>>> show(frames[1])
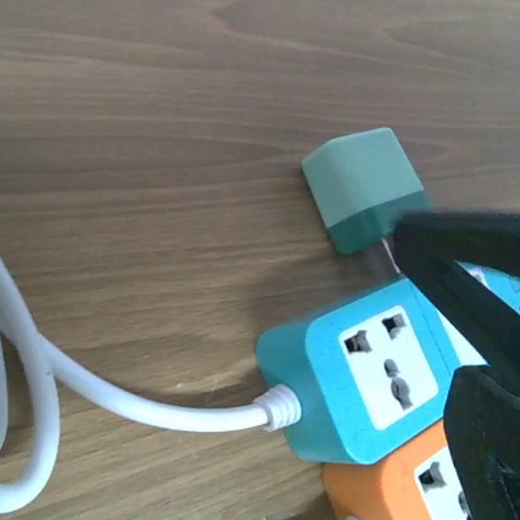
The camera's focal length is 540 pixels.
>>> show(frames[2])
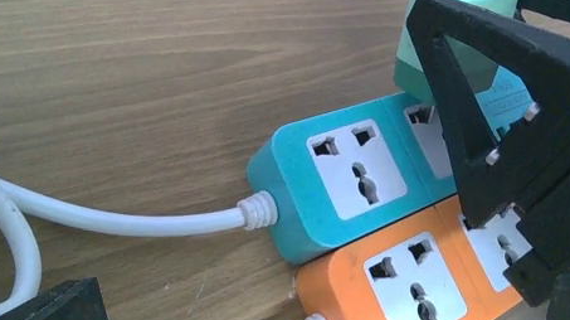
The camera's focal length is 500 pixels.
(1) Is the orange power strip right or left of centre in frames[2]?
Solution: Right.
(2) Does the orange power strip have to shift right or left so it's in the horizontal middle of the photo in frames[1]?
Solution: Left.
